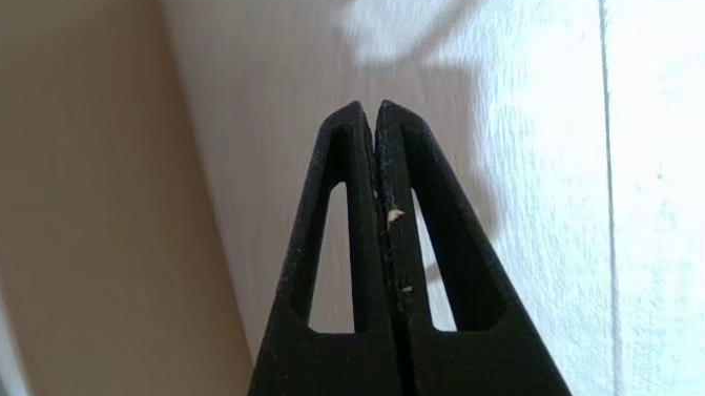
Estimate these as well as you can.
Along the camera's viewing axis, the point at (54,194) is 183 millimetres out.
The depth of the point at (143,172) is 227 millimetres.
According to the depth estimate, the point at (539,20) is 226 millimetres from the camera.
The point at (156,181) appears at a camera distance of 234 millimetres.
